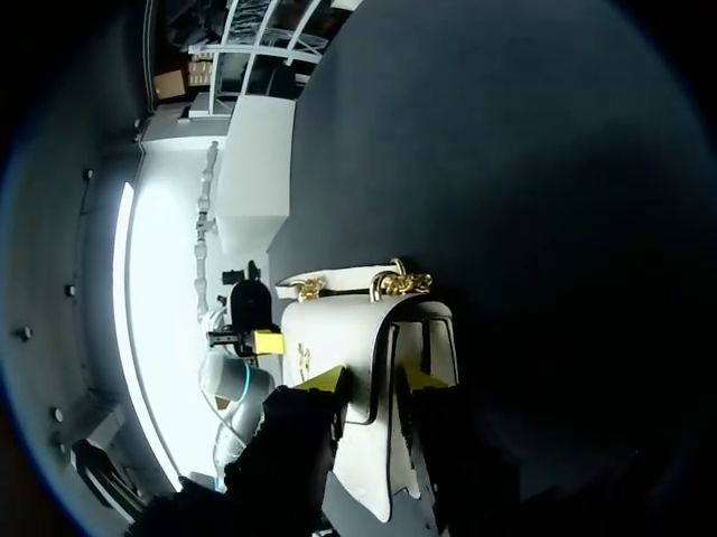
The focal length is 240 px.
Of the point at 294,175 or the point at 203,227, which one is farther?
the point at 203,227

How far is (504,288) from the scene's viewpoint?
94 millimetres

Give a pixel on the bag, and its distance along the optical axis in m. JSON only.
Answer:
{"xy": [342, 329], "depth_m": 0.126}

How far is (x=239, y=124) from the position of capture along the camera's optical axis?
358mm

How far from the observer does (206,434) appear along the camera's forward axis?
186.0 cm

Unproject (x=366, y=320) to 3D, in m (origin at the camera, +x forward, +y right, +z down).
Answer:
(0.112, -0.002, 0.021)

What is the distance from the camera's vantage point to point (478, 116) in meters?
0.093

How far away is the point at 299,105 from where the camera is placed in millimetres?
407

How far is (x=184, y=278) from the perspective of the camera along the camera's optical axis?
207.1 centimetres

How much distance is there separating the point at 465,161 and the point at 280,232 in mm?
459

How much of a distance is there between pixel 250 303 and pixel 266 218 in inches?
6.86

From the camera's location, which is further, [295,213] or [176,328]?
[176,328]

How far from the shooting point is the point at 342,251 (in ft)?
0.750

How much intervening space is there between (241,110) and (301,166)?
0.239m

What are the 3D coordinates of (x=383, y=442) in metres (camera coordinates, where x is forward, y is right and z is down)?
(0.091, 0.006, 0.077)

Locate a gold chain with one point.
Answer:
(400, 281)

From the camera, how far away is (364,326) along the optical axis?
11.2 centimetres

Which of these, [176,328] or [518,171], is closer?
[518,171]

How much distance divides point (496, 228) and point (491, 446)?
0.290 feet
